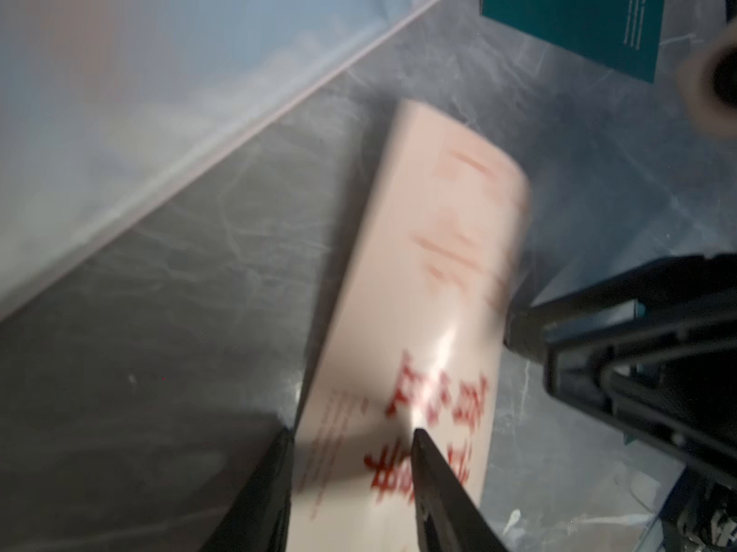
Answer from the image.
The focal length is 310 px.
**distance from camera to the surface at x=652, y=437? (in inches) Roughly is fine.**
4 in

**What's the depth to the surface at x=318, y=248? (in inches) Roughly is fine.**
4 in

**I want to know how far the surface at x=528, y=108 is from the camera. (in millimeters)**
138 mm

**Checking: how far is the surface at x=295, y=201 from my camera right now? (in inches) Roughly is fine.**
4 in

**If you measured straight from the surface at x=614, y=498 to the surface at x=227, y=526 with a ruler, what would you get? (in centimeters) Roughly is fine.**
26 cm

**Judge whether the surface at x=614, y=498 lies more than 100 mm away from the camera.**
yep

